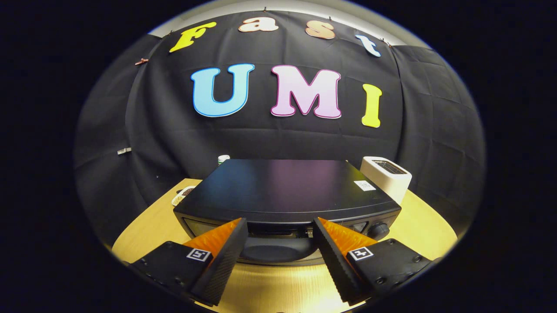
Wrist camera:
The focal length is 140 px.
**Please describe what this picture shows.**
A fisheye view shows a two-fingered gripper with orange inner surfaces in front of a black box-shaped object on a light wooden surface, with colourful letters reading "Fast UMI" on a dark curtain behind it.

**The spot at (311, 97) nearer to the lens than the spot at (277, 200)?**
No

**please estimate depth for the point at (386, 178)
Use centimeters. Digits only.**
34.5

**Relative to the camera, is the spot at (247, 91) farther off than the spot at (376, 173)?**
Yes

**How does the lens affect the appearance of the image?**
The wide-angle fisheye lens produces a rounded, curved view with black areas around its edges.

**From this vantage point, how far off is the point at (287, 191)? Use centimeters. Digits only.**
19.7

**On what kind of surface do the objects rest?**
They rest on a light-coloured, wood-look tabletop.

